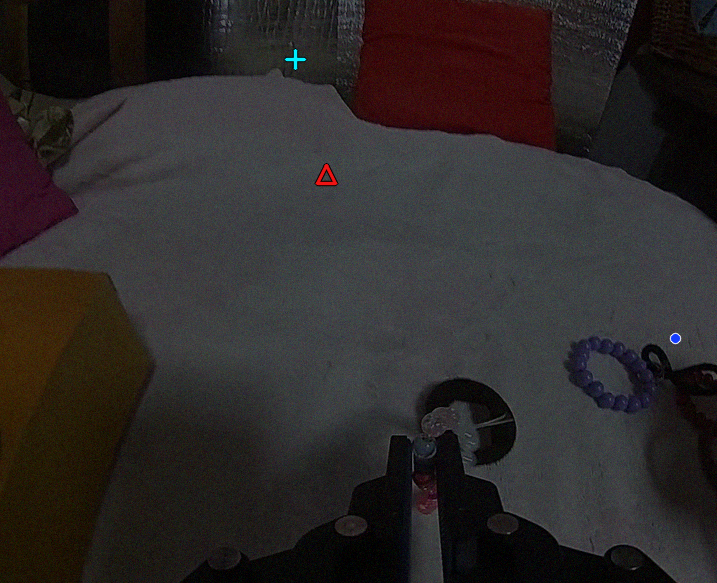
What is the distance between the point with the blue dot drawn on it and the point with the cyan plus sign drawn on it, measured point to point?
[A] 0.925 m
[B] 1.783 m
A
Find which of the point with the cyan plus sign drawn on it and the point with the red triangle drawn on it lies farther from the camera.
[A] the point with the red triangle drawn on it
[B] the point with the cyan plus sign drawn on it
B
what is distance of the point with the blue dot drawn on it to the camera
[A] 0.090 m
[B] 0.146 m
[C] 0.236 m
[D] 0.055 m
C
